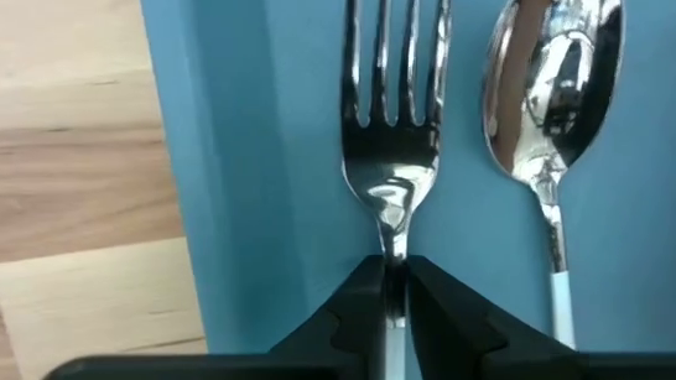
What is the distance between the spot at pixel (549, 104) and the spot at pixel (656, 228), measured point to point, in mm? Digits only.
Answer: 49
Camera distance of the spot at pixel (549, 104), in mm? Digits only.
Answer: 95
200 millimetres — is the spot at pixel (203, 218) closer than that to the camera? Write 1 for yes and 0 for no.
Answer: 1
Checking: how far is the spot at pixel (316, 285) from my camera right now, in mm? Digits only.
Answer: 106
